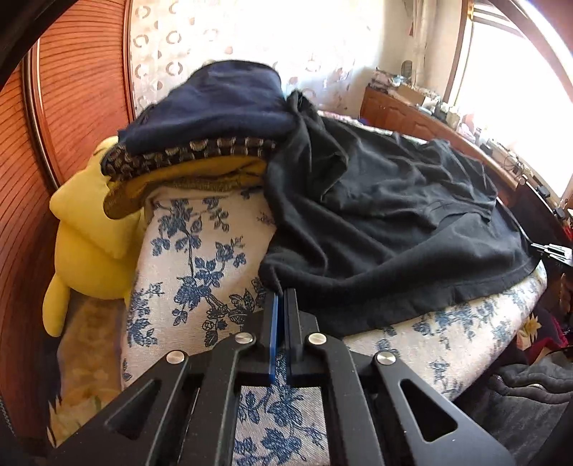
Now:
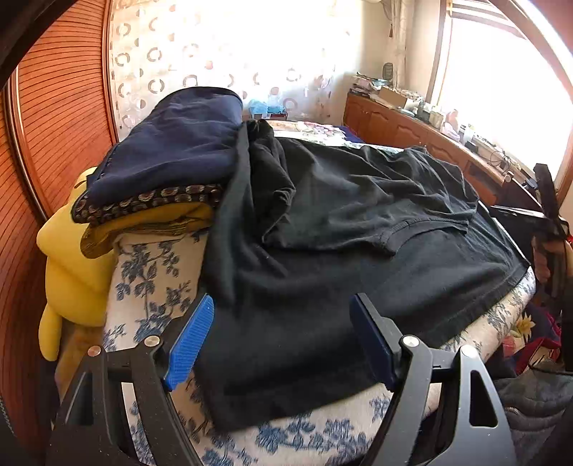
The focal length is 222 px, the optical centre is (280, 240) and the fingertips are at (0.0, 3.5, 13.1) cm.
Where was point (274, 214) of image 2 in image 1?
[333, 176]
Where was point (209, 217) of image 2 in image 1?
[263, 174]
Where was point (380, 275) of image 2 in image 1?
[425, 243]
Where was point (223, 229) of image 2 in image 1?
[282, 186]
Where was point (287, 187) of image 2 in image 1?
[341, 153]
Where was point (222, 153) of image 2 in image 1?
[278, 113]
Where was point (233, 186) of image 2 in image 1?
[291, 146]
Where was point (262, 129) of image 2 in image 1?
[304, 103]
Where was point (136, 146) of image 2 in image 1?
[178, 104]
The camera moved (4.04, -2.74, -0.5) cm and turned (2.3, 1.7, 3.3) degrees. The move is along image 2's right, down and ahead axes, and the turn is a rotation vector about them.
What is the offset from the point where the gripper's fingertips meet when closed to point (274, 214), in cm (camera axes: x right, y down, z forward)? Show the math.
In image 1: (333, 176)
Lens distortion: small
With the camera's turn undone = (333, 176) rotated by (-2.3, -1.7, -3.3) degrees = (322, 183)
Shift in x = 322 - 274 = 48 px
Pixels from centre = 322 - 280 = 42 px
Depth = (focal length * move right - pixels from centre * move ahead) / shift = (222 * 4.04 - 42 * (-0.5)) / 48 = (896.88 - (-21)) / 48 = 917.88 / 48 = 19.1 cm
Right of the camera = (x - centre x) * depth / focal length = (274 - 280) * 19.1 / 222 = -0.5 cm
Down from the camera = (y - centre y) * depth / focal length = (214 - 240) * 19.1 / 222 = -2.2 cm
From the fingertips = (right, down, depth) - fingertips = (-0.5, -2.2, 19.1) - (0.0, 3.5, 13.1) = (-0.5, -5.7, 6.0) cm
Between the fingers? no
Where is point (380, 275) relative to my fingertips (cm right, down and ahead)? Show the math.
In image 1: (425, 243)
Lens distortion: too large to triangulate
Depth by eye ~ 17.7 cm
Right of the camera ~ 8.7 cm
Down from the camera ~ 3.1 cm
From the fingertips = (right, down, depth) - fingertips = (8.7, 3.1, 17.7) - (0.0, 3.5, 13.1) = (8.7, -0.4, 4.6) cm
Between the fingers? no
